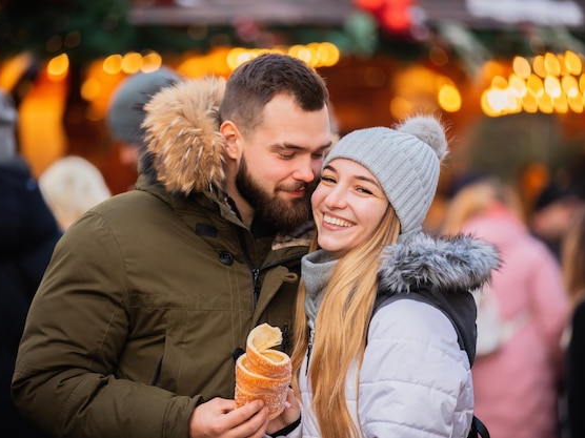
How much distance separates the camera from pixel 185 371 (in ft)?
8.94

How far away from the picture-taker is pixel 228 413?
2.54 meters

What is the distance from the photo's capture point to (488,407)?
5.03 meters

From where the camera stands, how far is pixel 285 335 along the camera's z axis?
2930 mm

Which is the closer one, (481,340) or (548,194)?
(481,340)

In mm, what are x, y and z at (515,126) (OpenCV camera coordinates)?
(2465, -1026, 9417)

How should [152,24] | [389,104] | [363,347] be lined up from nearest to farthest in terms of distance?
1. [363,347]
2. [152,24]
3. [389,104]

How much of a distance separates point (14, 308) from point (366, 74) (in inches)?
270

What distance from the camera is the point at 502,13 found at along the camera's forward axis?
8.58 m

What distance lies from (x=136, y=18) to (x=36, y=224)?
3216 mm

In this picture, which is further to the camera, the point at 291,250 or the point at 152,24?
the point at 152,24

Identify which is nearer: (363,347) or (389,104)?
(363,347)

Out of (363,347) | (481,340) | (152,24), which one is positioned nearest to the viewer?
(363,347)

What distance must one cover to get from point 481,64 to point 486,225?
125 inches

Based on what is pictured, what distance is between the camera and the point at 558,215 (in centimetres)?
758

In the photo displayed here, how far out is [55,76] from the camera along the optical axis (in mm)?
6950

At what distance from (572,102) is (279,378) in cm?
816

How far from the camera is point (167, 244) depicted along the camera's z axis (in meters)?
2.83

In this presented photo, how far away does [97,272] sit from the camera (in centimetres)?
272

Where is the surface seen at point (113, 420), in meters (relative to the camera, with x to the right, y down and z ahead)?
(-0.56, 0.63, 2.62)

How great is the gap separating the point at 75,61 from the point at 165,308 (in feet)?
13.8

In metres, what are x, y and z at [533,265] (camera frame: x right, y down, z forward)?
(1.48, 0.28, 5.20)

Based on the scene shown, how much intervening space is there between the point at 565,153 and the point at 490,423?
242 inches
